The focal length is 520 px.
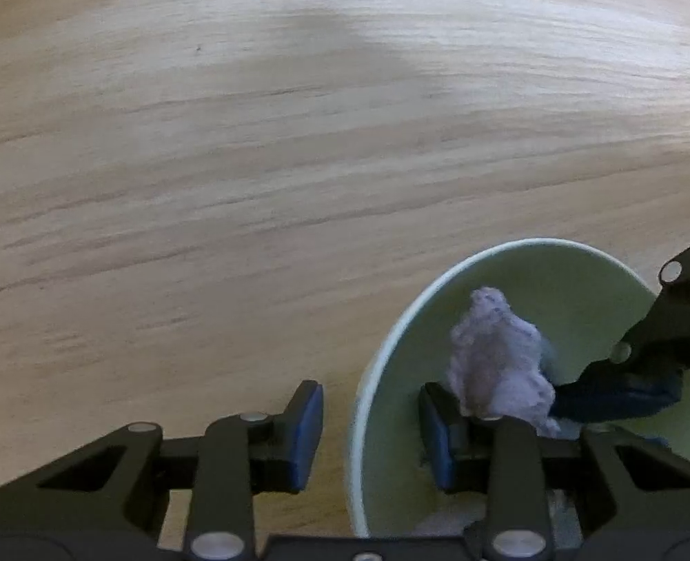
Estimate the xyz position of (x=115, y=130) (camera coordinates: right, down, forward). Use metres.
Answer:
(-0.082, -0.052, 0.162)

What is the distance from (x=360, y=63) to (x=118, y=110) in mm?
96

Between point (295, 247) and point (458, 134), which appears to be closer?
point (295, 247)

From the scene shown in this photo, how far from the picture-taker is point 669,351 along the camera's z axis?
0.112m

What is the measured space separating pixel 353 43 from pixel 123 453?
0.574 ft

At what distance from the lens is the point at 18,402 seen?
0.445ft

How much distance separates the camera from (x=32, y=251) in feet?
0.482

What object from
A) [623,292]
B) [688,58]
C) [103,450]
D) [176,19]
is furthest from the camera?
[688,58]

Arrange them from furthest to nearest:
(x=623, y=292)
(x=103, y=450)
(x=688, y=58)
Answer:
(x=688, y=58), (x=623, y=292), (x=103, y=450)

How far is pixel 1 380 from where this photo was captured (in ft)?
0.445

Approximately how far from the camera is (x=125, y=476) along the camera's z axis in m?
0.077

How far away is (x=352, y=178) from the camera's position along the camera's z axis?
7.14 inches

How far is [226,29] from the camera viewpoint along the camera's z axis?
18.2 centimetres

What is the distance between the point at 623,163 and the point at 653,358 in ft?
0.463

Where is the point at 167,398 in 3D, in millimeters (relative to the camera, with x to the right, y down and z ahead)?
(-55, 37, 149)

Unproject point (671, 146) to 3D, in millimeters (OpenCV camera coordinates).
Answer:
(181, -74, 236)

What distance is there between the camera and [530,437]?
92 mm

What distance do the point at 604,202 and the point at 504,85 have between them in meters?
0.071

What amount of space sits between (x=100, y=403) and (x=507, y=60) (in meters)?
0.219

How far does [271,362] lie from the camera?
0.526 feet

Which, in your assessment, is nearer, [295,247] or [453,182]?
[295,247]

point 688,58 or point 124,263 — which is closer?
point 124,263

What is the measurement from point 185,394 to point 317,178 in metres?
0.086
